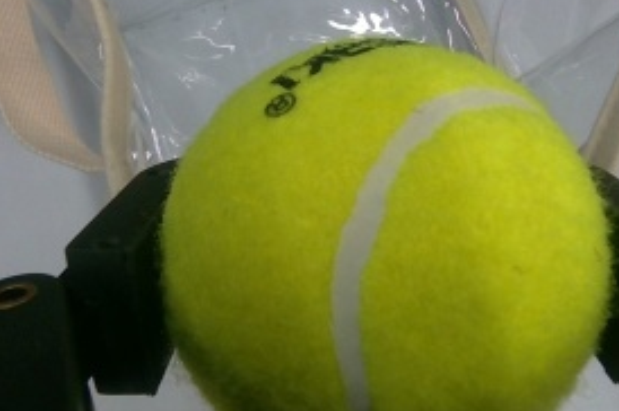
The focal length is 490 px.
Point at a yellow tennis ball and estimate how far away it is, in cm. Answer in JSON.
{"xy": [387, 276], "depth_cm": 5.7}
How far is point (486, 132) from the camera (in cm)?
6.2
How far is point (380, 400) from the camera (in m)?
0.059
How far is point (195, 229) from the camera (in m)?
0.066
